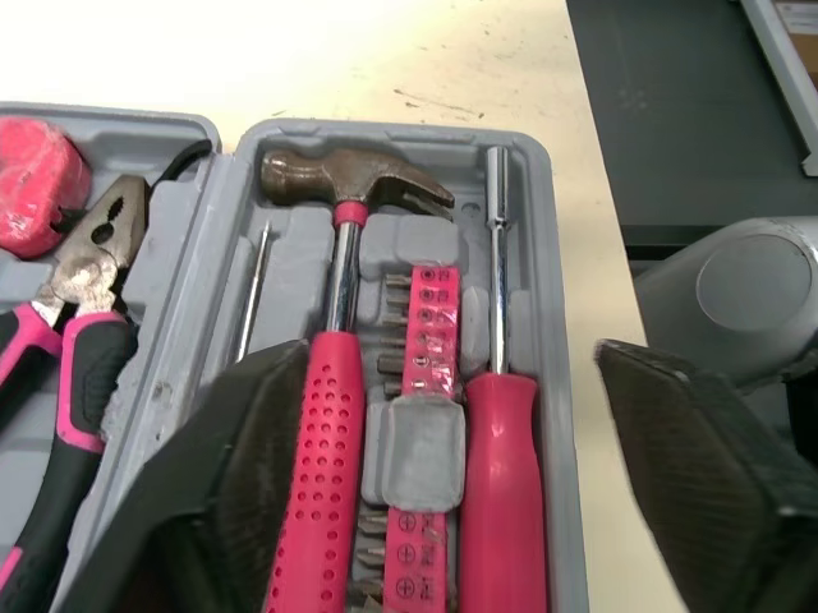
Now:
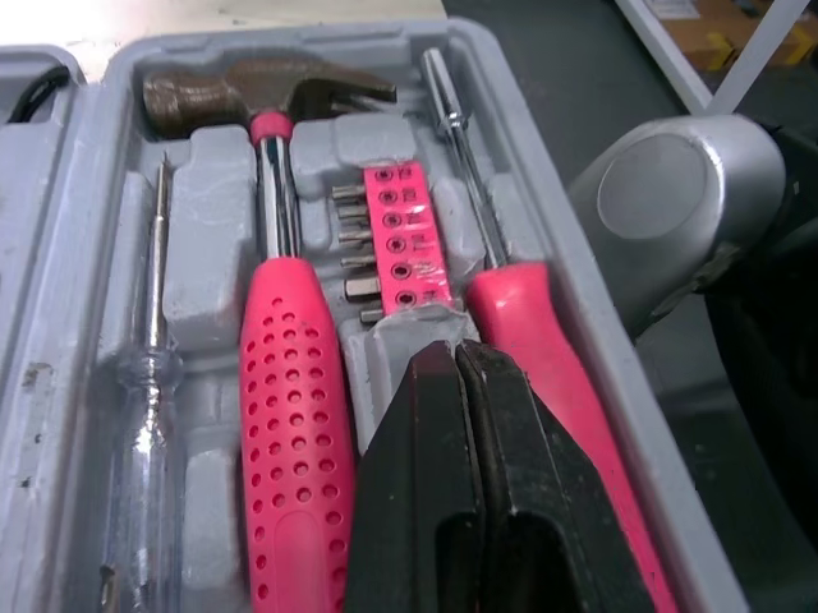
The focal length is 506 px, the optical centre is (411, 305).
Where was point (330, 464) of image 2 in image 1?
[338, 497]
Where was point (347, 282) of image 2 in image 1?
[379, 359]
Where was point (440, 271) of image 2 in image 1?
[449, 367]
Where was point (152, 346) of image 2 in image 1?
hidden
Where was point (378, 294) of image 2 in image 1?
[401, 374]
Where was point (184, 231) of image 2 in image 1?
[272, 295]
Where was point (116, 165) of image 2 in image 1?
[233, 232]
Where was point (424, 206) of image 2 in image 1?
[452, 308]
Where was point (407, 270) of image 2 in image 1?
[426, 360]
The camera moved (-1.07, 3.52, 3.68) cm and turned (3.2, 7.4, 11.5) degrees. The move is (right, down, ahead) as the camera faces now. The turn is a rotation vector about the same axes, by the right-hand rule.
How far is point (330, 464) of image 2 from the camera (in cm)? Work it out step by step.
Same point in image 1: (338, 497)
Lens distortion: small
With the camera's turn undone = (338, 497) rotated by (-3.2, -7.4, -11.5) degrees = (313, 553)
Shift in y = 553 - 464 = 89 px
Pixels from centre = 553 - 305 = 248 px
Depth = (focal length · move down - pixels from centre · move ahead) / shift = (506 · 3.52 - 248 · 3.68) / 89 = (1781.12 - 912.64) / 89 = 868.48 / 89 = 9.8 cm
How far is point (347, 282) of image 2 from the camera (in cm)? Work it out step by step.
Same point in image 1: (379, 359)
Lens distortion: small
With the camera's turn undone = (379, 359) rotated by (-3.2, -7.4, -11.5) degrees = (327, 401)
Shift in y = 401 - 282 = 119 px
Pixels from centre = 401 - 305 = 96 px
Depth = (focal length · move down - pixels from centre · move ahead) / shift = (506 · 3.52 - 96 · 3.68) / 119 = (1781.12 - 353.28) / 119 = 1427.84 / 119 = 12.0 cm
